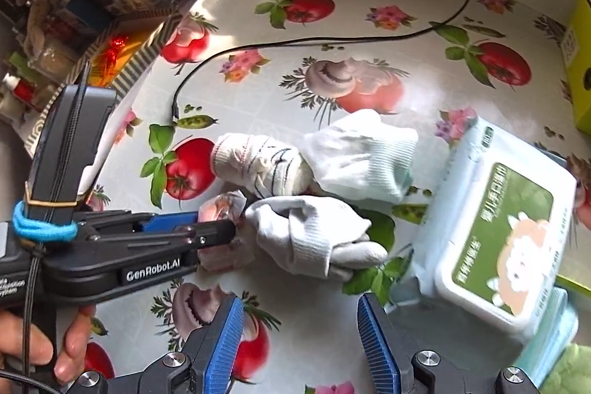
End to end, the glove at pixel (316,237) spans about 8.0 cm.
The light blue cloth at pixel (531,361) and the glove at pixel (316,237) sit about 17.0 cm from each other.
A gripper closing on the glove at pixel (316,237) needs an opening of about 5.0 cm.
